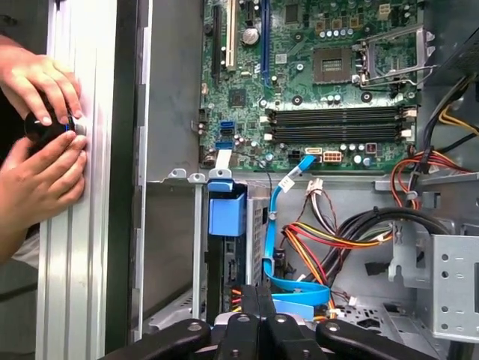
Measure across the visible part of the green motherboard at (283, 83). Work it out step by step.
Physical span ≈ 24.2 cm
Edge pixels: (202, 82), (415, 87)
Apparent span = √((415 − 202)² + (87 − 82)²) = 213 px
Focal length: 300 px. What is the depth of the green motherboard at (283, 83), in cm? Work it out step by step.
Distance = focal length × physical span ÷ apparent span = 300 × 24.2 ÷ 213 = 34.1 cm
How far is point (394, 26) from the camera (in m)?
0.316
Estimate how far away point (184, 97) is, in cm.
33.7
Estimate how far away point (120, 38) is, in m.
0.221
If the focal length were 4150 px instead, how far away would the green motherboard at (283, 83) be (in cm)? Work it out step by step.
Distance = focal length × physical span ÷ apparent span = 4150 × 24.2 ÷ 213 = 471.5 cm
